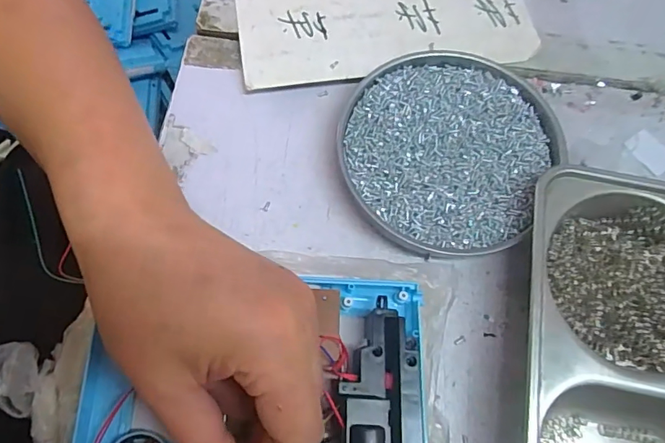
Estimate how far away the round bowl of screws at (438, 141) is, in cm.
30.7
